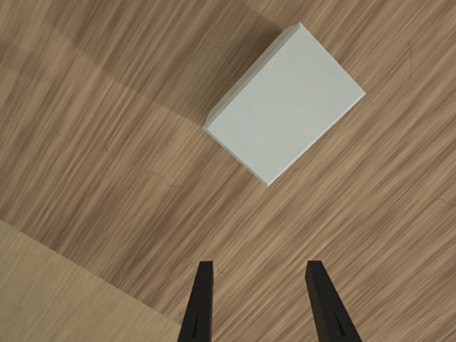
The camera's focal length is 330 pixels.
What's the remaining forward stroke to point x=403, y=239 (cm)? 5.2 cm.
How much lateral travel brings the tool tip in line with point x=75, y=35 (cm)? Left by 7.7 cm.
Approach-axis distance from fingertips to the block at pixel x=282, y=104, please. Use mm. 35 mm.
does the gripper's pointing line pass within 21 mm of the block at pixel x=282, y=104 No.
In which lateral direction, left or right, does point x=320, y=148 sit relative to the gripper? Right.
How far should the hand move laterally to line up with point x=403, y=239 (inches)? Right by 3.2 in.
